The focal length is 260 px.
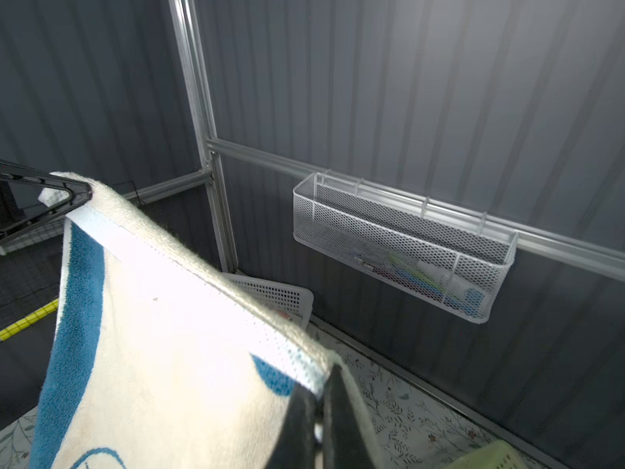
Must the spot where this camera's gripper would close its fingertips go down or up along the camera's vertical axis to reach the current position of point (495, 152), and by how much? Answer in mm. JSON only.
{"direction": "up", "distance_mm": 170}

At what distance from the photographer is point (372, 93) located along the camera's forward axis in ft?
1.572

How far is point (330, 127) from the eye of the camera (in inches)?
22.23

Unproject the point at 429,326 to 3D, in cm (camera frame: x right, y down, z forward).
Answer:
(28.0, 20.5, 62.4)

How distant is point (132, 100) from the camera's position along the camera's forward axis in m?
0.655

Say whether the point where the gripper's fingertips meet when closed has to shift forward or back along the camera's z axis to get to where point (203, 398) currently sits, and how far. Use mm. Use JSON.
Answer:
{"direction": "forward", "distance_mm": 53}

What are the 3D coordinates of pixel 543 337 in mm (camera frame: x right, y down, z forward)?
(429, 178, 475)

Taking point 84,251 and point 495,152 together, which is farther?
point 495,152

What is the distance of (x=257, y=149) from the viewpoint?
728 millimetres

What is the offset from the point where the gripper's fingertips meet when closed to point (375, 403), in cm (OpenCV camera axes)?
(15.3, 33.7, 55.0)

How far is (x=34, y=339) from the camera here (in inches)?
25.55

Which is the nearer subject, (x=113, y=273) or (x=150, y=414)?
(x=150, y=414)

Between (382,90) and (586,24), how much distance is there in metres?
0.263

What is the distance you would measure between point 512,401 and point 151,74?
44.00 inches

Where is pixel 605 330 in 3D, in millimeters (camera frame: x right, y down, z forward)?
(474, 144, 411)

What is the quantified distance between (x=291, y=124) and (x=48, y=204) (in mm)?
480

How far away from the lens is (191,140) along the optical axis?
80.6 cm

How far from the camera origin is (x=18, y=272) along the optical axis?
1.907ft

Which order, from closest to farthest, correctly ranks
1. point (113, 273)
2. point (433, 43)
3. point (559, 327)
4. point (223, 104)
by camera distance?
point (113, 273) < point (433, 43) < point (559, 327) < point (223, 104)

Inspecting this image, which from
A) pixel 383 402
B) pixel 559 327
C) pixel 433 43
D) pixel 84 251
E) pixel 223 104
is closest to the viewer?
pixel 84 251

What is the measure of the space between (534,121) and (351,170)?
0.316 m

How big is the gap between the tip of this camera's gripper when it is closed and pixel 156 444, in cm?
15.6

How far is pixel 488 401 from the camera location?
61.0cm

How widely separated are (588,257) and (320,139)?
505 millimetres

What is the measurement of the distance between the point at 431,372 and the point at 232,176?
2.561ft

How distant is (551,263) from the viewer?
1.373ft
